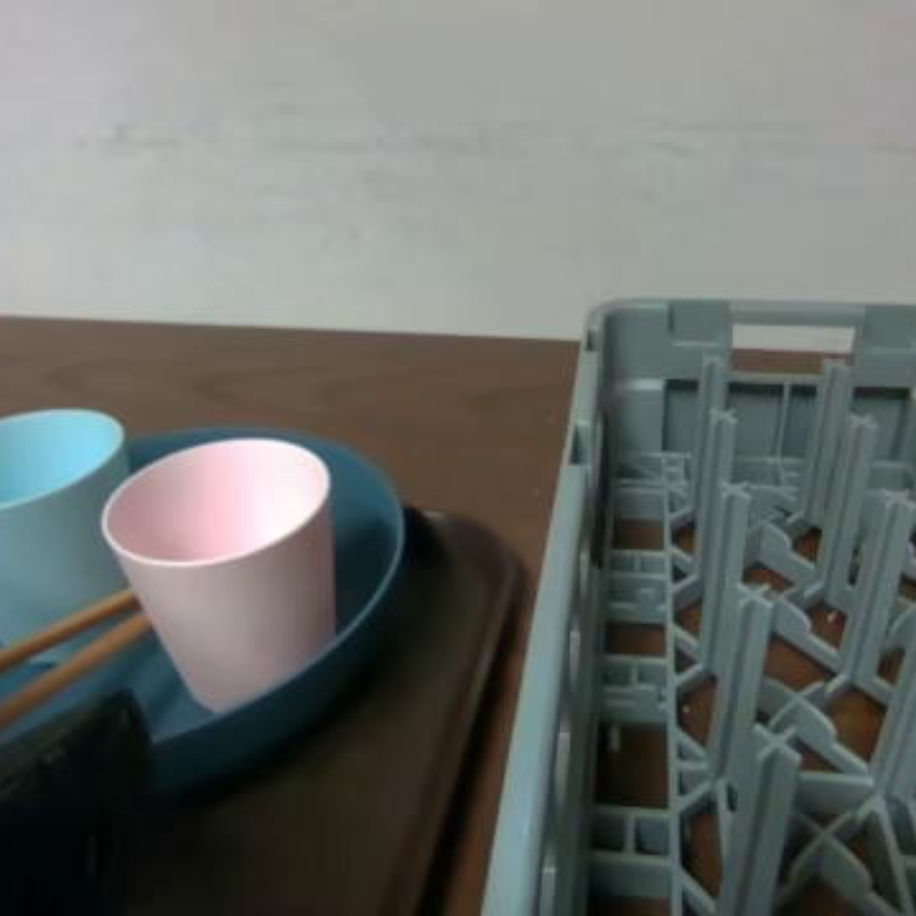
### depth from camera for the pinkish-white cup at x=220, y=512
That's 0.312 m.

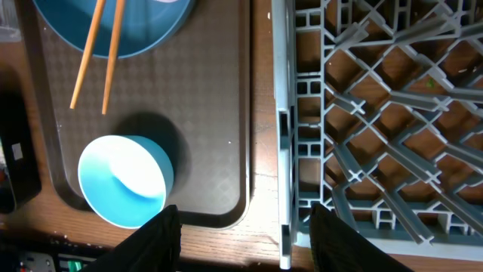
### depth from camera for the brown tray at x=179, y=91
That's 0.300 m.

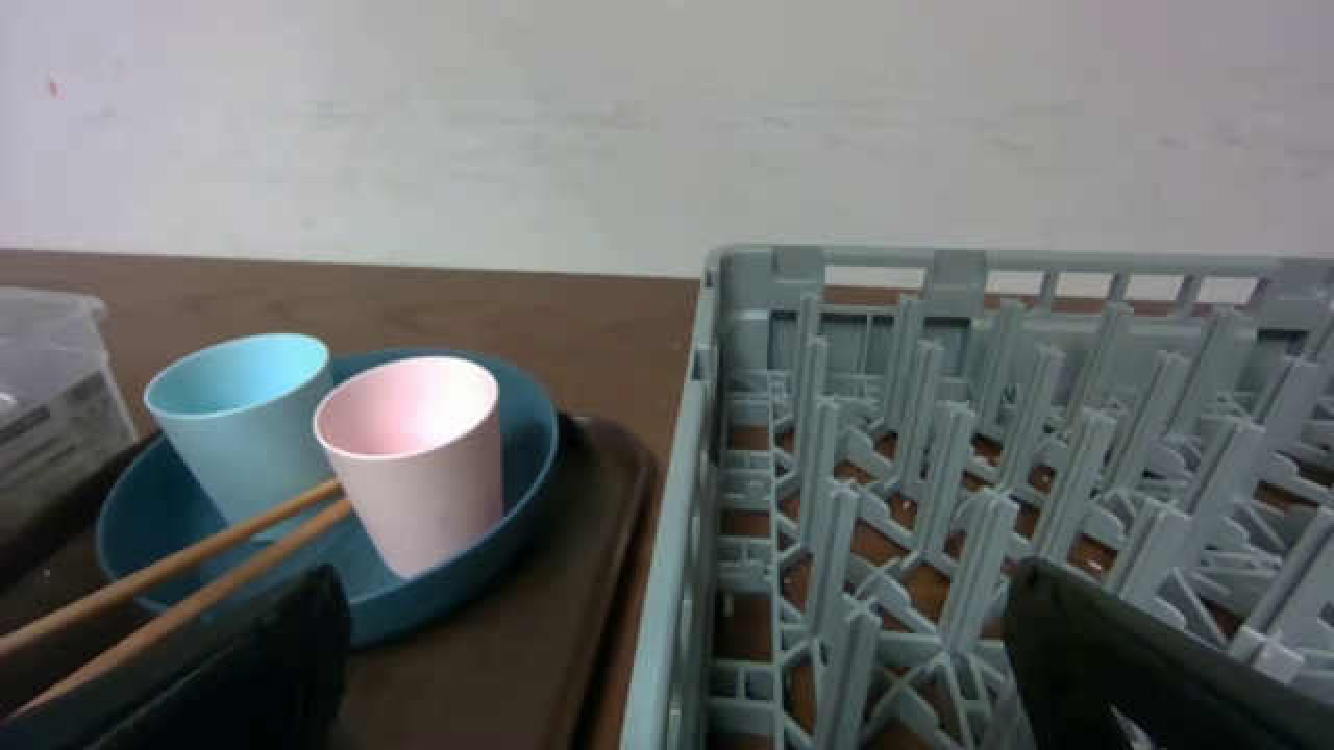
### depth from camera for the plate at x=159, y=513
That's 0.309 m.

